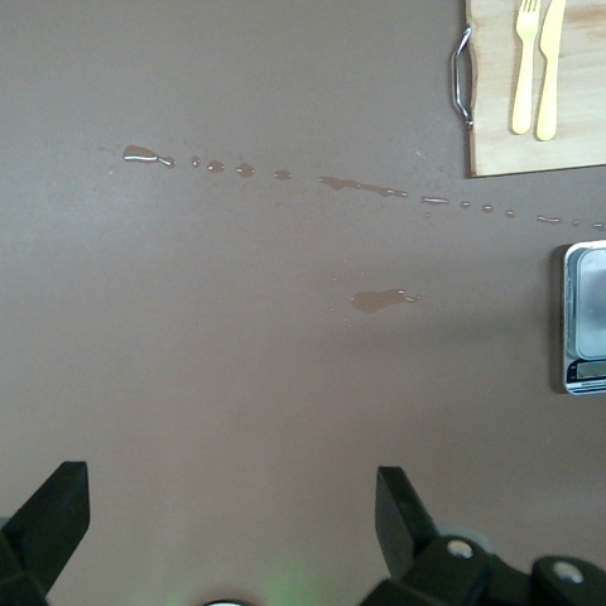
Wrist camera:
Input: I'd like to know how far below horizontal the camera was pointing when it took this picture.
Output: ~79 degrees
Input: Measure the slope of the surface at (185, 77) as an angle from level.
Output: ~0 degrees
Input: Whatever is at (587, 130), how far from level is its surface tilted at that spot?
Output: ~3 degrees
